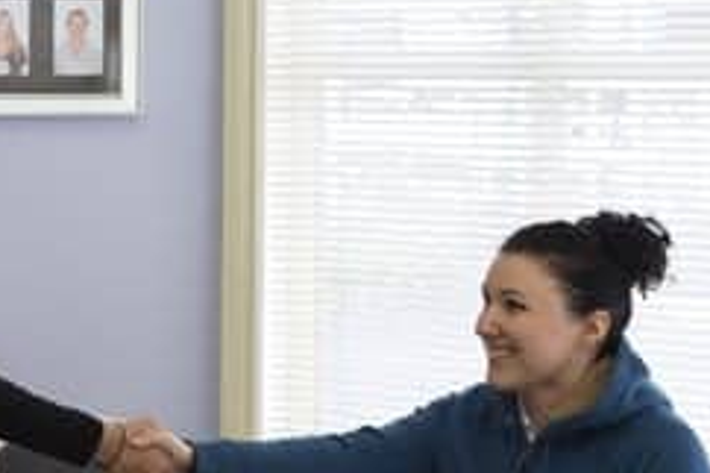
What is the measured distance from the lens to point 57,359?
4014mm

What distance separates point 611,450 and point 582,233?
278mm

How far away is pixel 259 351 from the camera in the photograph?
13.1 ft

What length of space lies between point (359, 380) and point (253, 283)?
0.82ft

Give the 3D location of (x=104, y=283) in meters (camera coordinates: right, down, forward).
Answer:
(-0.43, 0.08, 4.02)

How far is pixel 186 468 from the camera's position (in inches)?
126

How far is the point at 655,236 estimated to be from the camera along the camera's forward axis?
2.96m

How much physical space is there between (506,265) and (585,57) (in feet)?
2.79

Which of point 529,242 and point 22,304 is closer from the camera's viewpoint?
point 529,242

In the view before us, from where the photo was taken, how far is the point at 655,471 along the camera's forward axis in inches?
112

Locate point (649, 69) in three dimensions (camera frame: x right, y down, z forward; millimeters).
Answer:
(454, -258, 3653)

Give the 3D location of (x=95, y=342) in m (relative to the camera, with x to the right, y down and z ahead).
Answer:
(-0.45, 0.18, 4.03)

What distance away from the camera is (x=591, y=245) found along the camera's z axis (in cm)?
295

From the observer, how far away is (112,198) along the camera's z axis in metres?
4.01

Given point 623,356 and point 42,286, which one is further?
point 42,286

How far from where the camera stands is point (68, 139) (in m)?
4.00

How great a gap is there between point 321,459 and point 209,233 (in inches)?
37.0

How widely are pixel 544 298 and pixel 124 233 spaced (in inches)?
50.3

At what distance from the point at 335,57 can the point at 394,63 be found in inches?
4.4

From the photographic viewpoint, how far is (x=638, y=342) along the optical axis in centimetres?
366
